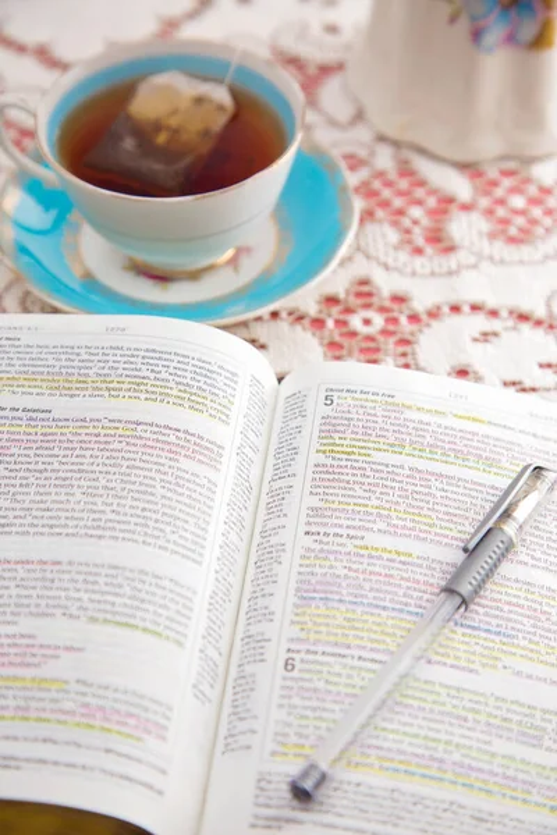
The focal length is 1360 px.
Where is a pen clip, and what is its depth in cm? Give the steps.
Location: (499, 507)
Endpoints: (464, 551), (534, 464)
Span in the image = √((534 − 464)² + (551 − 464)²) = 112 px
True span ≈ 3.7 cm
Depth = focal length × true span / span in the image = 1360 × 3.7 / 112 = 44.9 cm
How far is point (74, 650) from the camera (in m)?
0.419
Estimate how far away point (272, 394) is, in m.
0.493
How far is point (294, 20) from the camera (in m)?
0.657
